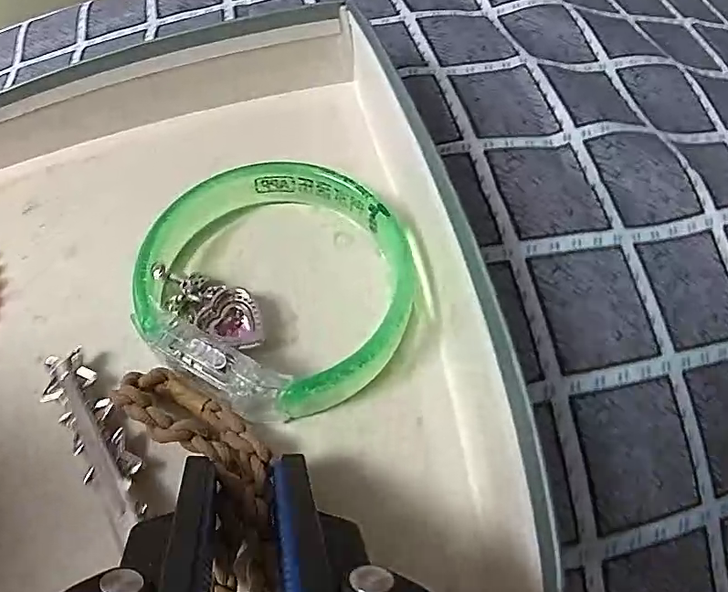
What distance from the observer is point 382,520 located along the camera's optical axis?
12.3cm

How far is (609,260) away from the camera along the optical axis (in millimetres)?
161

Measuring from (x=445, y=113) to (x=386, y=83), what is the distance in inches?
1.62

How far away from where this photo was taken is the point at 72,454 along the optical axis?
0.128 m

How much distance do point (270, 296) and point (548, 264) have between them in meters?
0.082

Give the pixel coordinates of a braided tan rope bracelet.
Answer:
(183,410)

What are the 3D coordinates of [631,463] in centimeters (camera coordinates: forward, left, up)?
(13.0, -7.2, -4.1)

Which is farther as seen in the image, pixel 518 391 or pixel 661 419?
pixel 661 419

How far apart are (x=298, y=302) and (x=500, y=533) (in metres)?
0.080

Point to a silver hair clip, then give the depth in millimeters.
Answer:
(91, 424), 127 millimeters

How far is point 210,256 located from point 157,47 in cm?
8.0

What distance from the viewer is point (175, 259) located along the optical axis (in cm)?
15.5

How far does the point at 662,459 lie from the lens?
13.0 cm

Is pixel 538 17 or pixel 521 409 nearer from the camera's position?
pixel 521 409

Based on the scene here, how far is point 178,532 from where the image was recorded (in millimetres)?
81

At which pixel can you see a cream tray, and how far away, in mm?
[384,95], 162 mm

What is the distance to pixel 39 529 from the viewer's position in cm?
11.8

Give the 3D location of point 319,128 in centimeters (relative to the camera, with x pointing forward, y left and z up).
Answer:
(18.8, 1.4, 5.8)

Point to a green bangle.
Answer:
[283, 305]

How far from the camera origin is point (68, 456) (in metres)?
0.128

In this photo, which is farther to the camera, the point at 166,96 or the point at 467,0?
the point at 467,0
